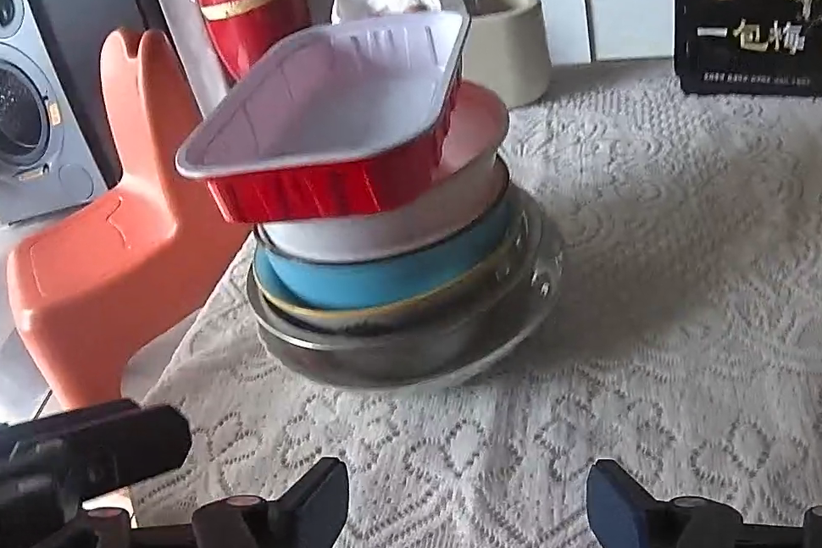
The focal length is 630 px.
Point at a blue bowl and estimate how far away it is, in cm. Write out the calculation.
Position in the image: (395, 279)
Edges: (279, 280), (501, 240)
Size in the image = √((501 − 279)² + (280 − 240)²) = 226 px
True size ≈ 11.6 cm
Distance = focal length × true size / size in the image = 630 × 11.6 / 226 = 32.3 cm
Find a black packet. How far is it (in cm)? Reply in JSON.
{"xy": [766, 15], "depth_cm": 52.0}
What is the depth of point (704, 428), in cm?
30.3
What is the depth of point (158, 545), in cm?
8.1
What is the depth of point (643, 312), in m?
0.372
